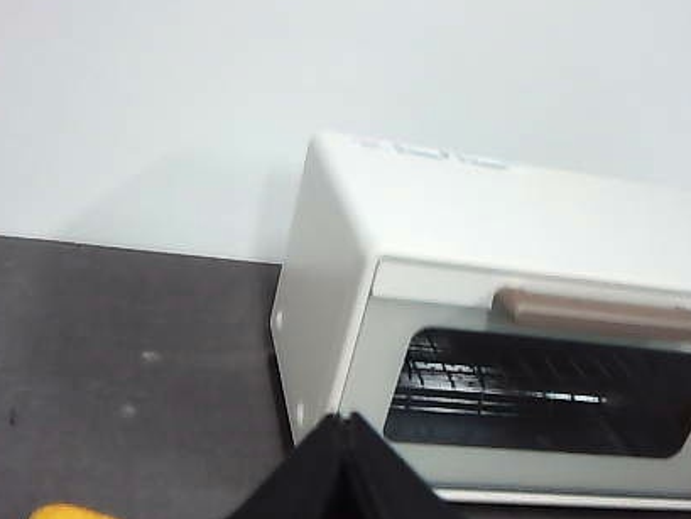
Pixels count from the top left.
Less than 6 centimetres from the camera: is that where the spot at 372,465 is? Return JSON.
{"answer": false}
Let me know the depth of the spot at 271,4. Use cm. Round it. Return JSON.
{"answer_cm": 72}
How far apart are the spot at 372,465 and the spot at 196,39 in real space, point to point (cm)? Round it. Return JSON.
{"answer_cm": 67}
